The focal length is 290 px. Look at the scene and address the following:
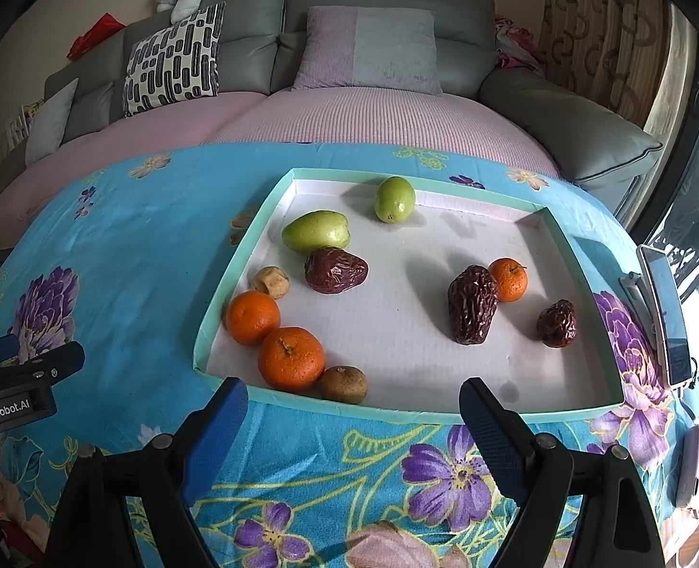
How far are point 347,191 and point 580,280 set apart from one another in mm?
254

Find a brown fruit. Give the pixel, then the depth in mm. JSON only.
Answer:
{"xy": [344, 384], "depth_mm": 152}

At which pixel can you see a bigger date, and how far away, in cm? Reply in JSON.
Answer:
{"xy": [472, 304], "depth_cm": 18.6}

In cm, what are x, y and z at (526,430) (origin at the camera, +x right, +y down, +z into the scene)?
(5.4, 4.4, 6.9)

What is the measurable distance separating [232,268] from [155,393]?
0.355 feet

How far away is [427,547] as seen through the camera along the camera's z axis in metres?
0.11

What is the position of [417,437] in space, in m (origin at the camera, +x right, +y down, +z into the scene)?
(0.040, 0.090, 0.153)

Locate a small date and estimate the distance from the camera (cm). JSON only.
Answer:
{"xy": [557, 323], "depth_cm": 17.3}

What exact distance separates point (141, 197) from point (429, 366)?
0.42 metres

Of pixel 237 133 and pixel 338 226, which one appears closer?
pixel 338 226

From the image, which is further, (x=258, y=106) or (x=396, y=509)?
(x=258, y=106)

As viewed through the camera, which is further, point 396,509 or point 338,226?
point 338,226

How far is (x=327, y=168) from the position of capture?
0.35m

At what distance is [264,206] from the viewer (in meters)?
0.25

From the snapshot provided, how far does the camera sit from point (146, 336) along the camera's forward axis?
0.19 meters

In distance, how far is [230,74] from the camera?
76.2 cm

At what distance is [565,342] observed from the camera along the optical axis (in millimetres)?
172

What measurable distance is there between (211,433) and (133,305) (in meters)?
0.20

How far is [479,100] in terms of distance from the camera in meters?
0.77

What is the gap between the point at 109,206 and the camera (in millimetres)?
315
